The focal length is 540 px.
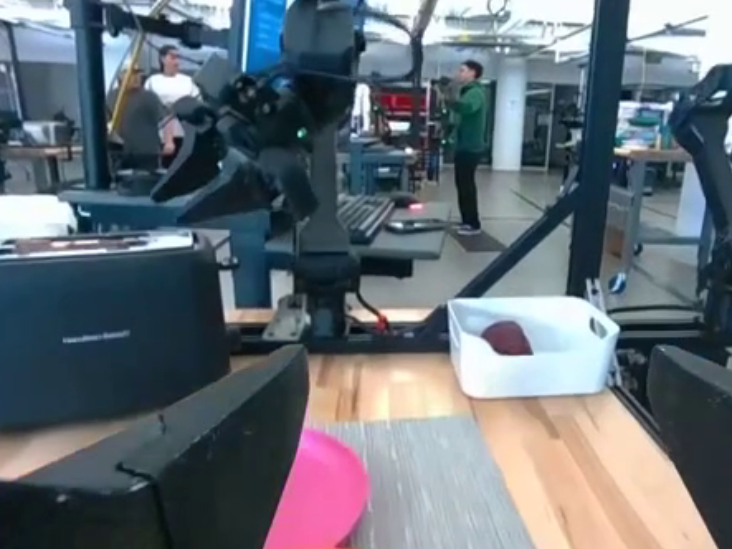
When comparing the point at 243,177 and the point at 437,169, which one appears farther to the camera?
the point at 437,169

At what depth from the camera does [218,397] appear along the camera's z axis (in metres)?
0.083

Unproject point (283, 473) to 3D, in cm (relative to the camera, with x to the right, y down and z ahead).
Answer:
(-1.4, 3.5, 9.6)

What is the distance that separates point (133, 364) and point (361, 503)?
0.971ft

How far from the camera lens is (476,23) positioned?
417.0 cm

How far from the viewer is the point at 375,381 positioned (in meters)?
0.669

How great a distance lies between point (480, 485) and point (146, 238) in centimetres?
43.6

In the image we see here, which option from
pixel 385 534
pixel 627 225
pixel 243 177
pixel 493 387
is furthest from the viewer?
pixel 627 225

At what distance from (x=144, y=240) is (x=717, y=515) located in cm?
61.2

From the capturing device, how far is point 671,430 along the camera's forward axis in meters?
0.092

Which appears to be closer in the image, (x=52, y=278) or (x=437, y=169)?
(x=52, y=278)

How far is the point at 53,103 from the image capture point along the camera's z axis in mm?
4293

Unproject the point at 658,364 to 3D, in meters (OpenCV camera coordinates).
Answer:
(0.057, 0.018, 0.098)

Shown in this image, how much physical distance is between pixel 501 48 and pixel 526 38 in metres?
0.252

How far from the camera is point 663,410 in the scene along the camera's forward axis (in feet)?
0.311

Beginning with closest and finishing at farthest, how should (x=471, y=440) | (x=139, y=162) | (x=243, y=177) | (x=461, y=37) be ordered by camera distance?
(x=243, y=177) < (x=471, y=440) < (x=139, y=162) < (x=461, y=37)

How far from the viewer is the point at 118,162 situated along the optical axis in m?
1.272

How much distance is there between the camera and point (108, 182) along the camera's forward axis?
1.234m

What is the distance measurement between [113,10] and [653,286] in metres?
3.223

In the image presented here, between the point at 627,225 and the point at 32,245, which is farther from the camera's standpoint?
the point at 627,225

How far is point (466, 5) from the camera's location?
4.121 metres

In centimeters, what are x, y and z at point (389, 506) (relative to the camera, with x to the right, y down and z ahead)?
(2.0, 19.6, 45.1)

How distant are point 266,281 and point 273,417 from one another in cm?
108.1
